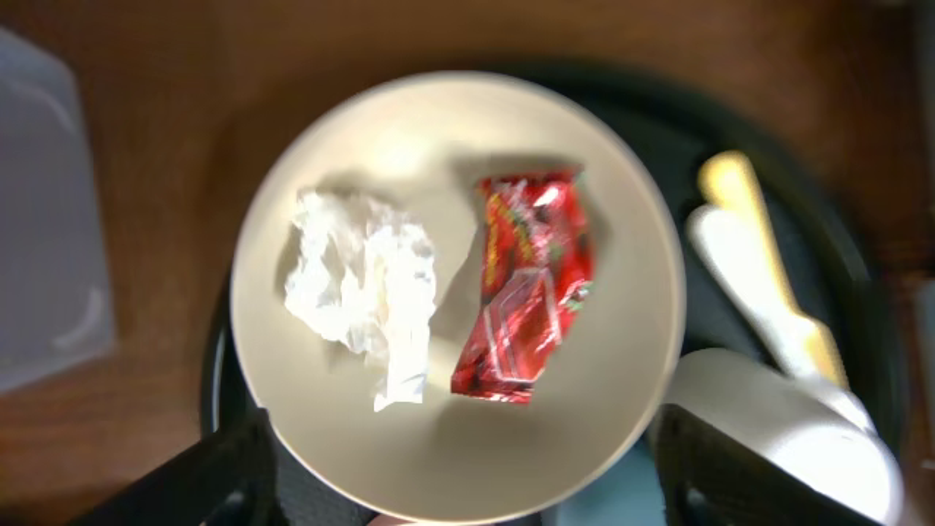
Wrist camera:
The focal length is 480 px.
Are my fingertips within 300 millimetres of the red wrapper? (yes/no) Answer: Yes.
how far is the hand from the white tissue at the finger tips
(Unit: mm) Answer: 151 millimetres.
